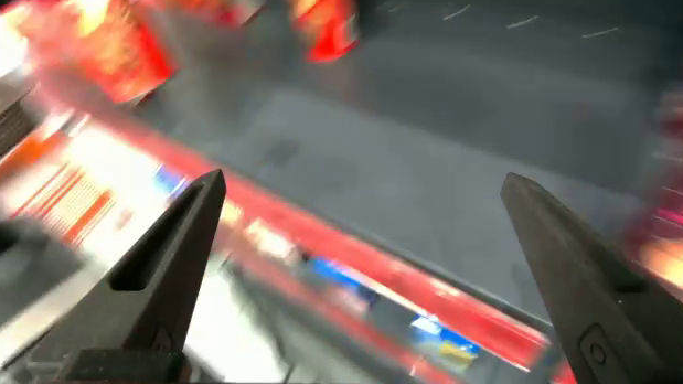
1. Estimate depth: the spot at (395,253). Measure in m.
0.320
2. In terms of depth, which comes first from the camera: the spot at (195,70) or the spot at (388,334)?
spot at (195,70)
3. Okay, the spot at (518,356) versus the spot at (201,125): which one's closer to the camera?
spot at (518,356)
4. distance camera the spot at (384,96)
Measure in m.
0.430
5. how far is it the spot at (395,253) to the spot at (195,70)
Measure in m.
0.407
6. What is the direct line distance between the spot at (518,356) and the spot at (388,334) in m?
0.415
7. How far into the scene is the spot at (508,88), counting from the camera in m?
0.398
